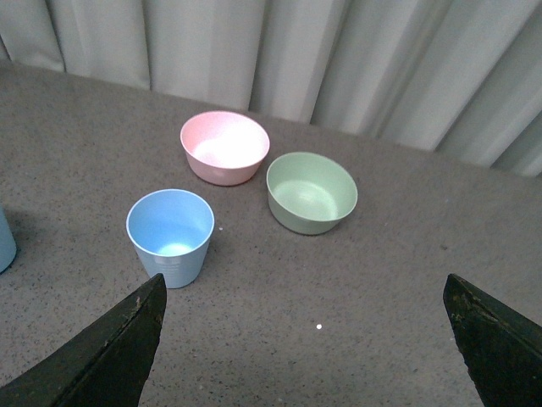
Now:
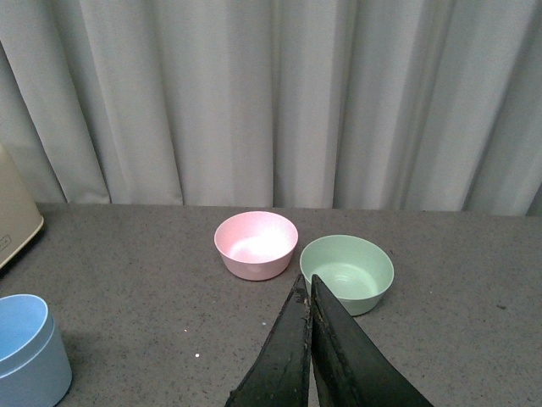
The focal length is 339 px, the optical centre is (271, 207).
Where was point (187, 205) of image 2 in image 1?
[154, 91]
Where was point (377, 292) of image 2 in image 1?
[336, 216]
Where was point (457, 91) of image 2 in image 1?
[471, 21]
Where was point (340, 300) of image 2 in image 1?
[299, 218]
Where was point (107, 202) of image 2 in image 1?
[60, 69]
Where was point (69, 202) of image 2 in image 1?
[12, 60]
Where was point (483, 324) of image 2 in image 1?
[424, 260]
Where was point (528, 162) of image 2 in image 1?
[511, 114]
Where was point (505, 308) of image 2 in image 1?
[446, 248]
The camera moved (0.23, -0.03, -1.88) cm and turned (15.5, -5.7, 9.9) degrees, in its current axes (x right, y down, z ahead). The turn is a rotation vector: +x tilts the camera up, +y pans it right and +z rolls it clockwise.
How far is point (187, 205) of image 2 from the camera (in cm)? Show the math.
Match in image 1: (154, 91)
Lens distortion: small
With the camera's turn undone = (154, 91) rotated by (-15.5, 5.7, -9.9) degrees = (186, 206)
Disparity in x = 186 - 187 = -1 px, too small to triangulate
Estimated depth ≈ 66.2 cm
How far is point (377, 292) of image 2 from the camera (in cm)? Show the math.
Match in image 1: (336, 216)
Lens distortion: small
With the camera's turn undone = (336, 216) rotated by (-15.5, 5.7, -9.9) degrees = (384, 296)
Disparity in x = 384 - 377 = 7 px, too small to triangulate
Estimated depth ≈ 44.1 cm
